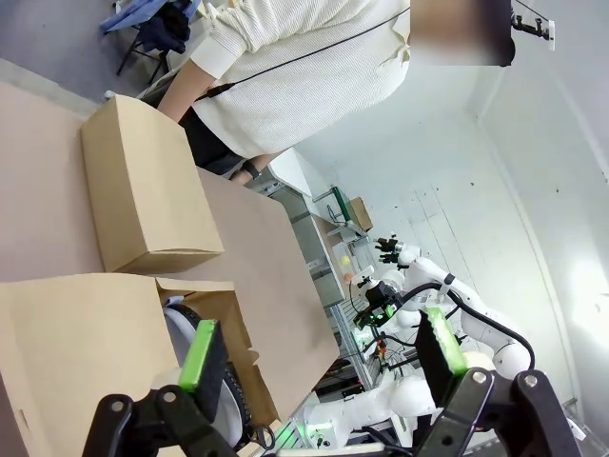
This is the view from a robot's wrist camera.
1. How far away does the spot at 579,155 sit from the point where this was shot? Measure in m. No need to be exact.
2.1m
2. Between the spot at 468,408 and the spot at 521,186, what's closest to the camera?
The spot at 468,408
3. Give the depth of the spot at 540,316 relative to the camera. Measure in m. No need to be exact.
3.0m
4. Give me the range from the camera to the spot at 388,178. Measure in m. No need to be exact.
3.7m
